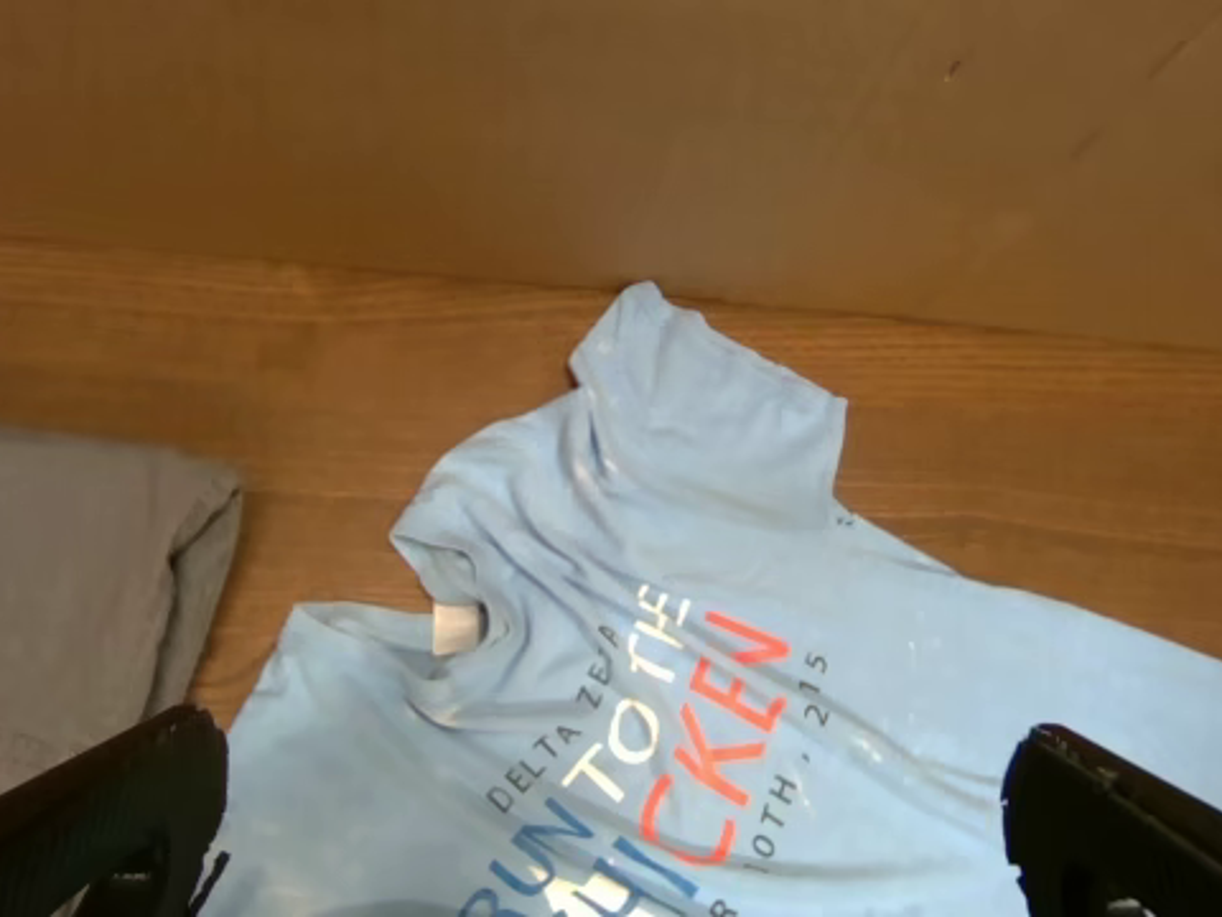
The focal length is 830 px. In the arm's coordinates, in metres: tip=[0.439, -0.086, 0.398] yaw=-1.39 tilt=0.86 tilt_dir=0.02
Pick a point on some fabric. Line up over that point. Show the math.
Fabric: pixel (711, 739)
Where the gripper would land: (481, 788)
Offset right in the picture ≈ 0.133 m
Offset up in the picture ≈ 0.029 m
Picture right, in the arm's axes = (cos(yaw), sin(yaw)) = (cos(-1.39), sin(-1.39)) = (0.180, -0.984)
Picture up, in the arm's axes = (-sin(yaw), cos(yaw)) = (0.984, 0.180)
Move = offset right · picture right + offset up · picture up = 0.133 · (0.180, -0.984) + 0.029 · (0.984, 0.180) = (0.052, -0.126) m
Goal = tip + move = (0.439, -0.086) + (0.052, -0.126) = (0.491, -0.212) m
Distance to move = √(0.052² + (-0.126)²) = 0.136 m
Lined up to begin with (within 0.02 m)? 0.136 ≥ 0.02, so no
